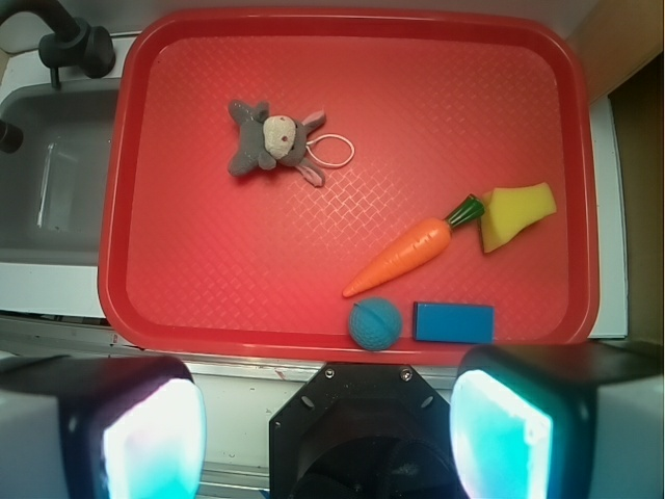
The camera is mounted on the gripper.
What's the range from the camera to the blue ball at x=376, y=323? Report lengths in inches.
around 9.8 in
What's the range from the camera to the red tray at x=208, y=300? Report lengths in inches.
around 11.5 in
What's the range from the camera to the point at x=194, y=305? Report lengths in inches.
around 11.5 in
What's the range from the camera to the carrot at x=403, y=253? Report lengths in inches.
around 10.8 in
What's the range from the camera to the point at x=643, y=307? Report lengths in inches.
around 10.4 in
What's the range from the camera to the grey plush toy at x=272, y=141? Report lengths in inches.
around 10.5 in
